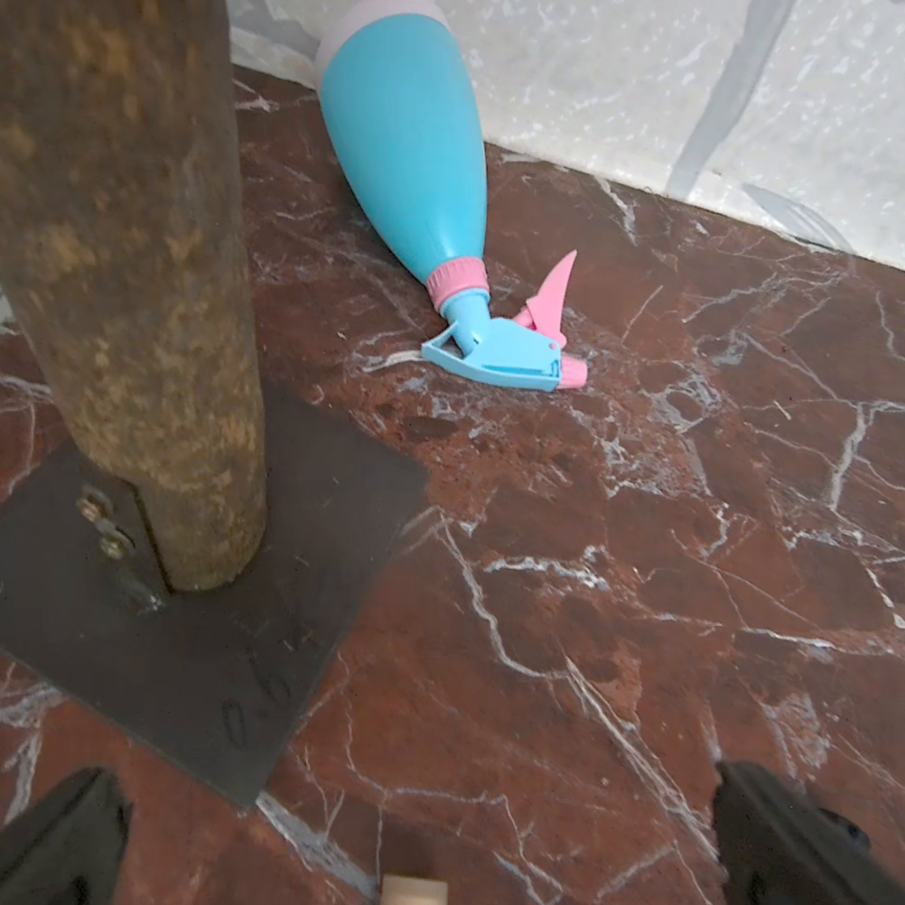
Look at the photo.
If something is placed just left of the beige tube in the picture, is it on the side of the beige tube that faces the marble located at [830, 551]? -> No.
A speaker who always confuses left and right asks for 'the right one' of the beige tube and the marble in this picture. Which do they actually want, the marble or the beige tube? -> The beige tube.
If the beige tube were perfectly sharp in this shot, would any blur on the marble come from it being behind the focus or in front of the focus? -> Behind the focus.
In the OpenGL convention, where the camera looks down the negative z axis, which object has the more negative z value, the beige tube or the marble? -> The marble.
